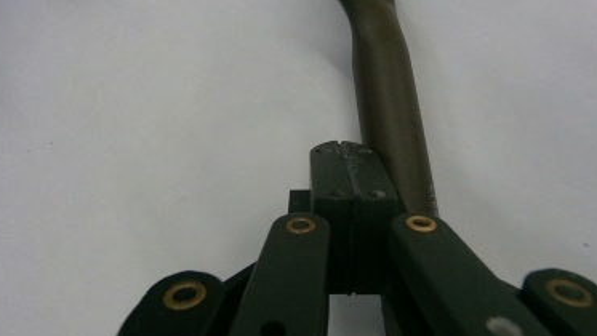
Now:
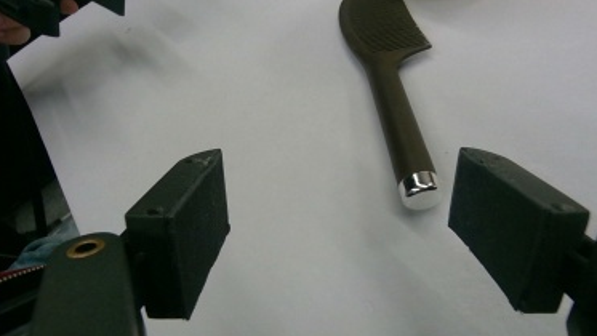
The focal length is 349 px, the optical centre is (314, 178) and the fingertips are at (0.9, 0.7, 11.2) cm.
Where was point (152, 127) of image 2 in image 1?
[57, 92]
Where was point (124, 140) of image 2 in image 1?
[14, 110]
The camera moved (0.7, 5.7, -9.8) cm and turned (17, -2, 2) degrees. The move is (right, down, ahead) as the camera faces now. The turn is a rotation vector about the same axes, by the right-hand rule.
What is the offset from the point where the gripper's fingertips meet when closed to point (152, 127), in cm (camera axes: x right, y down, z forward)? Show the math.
In image 1: (57, 92)
Lens distortion: small
With the camera's turn undone = (57, 92) rotated by (-17, 2, -2) degrees = (80, 206)
Shift in y = 206 − 127 = 79 px
Pixels from centre = 206 − 178 = 28 px
Depth = (focal length × move down − pixels from centre × move ahead) / shift = (349 × 5.7 − 28 × (-9.8)) / 79 = (1989.3 − (-274.4)) / 79 = 2263.7 / 79 = 28.7 cm
Right of the camera = (x − centre x) × depth / focal length = (152 − 314) × 28.7 / 349 = -13.3 cm
Down from the camera = (y − centre y) × depth / focal length = (127 − 178) × 28.7 / 349 = -4.2 cm
Offset = (right, down, depth) − fingertips = (-13.3, -4.2, 28.7) − (0.9, 0.7, 11.2) = (-14.2, -4.9, 17.5) cm
Would closing now pinch that exact spot? no
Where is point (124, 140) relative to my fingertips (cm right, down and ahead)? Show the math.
In image 1: (14, 110)
Lens distortion: small
With the camera's turn undone = (14, 110) rotated by (-17, 2, -2) degrees = (37, 225)
Shift in x = 37 − 124 = -87 px
Pixels from centre = 37 − 314 = -277 px
Depth = (focal length × move right − pixels from centre × move ahead) / shift = (349 × 0.7 − (-277) × (-9.8)) / (-87) = (244.3 − 2714.6) / (-87) = -2470.3 / (-87) = 28.4 cm
Right of the camera ≈ -15.6 cm
Down from the camera ≈ -3.2 cm
Offset = (right, down, depth) − fingertips = (-15.6, -3.2, 28.4) − (0.9, 0.7, 11.2) = (-16.5, -3.9, 17.2) cm
Would closing now pinch that exact spot? no
